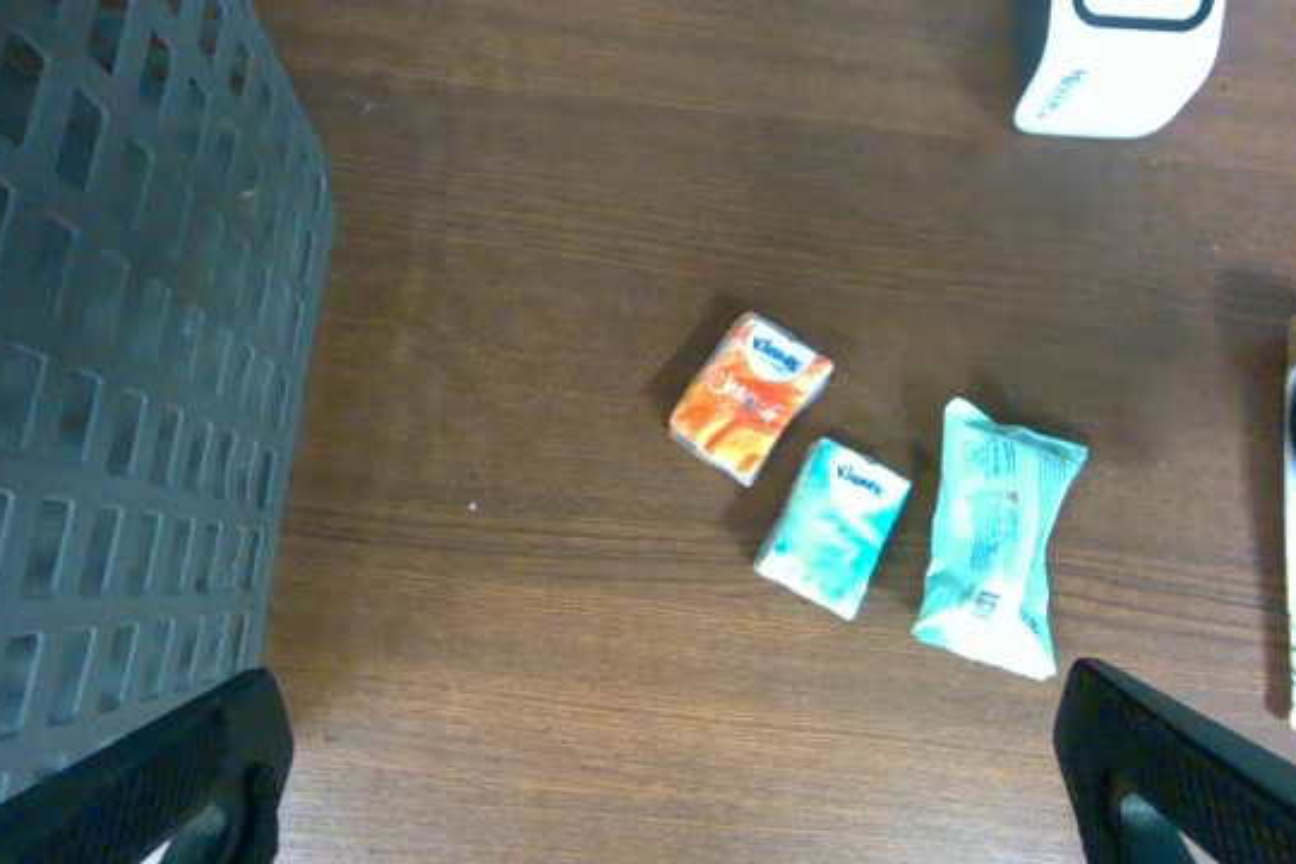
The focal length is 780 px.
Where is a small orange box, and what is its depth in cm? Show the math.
Position in the image: (759, 382)
Opposite edges: (705, 457), (792, 336)
Size in pixels = √((792 - 705)² + (457 - 336)²) = 149 px
Actual size ≈ 7.7 cm
Depth = focal length · actual size / size in pixels = 780 · 7.7 / 149 = 40.3 cm
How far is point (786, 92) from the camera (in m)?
0.458
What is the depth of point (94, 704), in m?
0.250
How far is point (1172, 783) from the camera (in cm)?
7.4
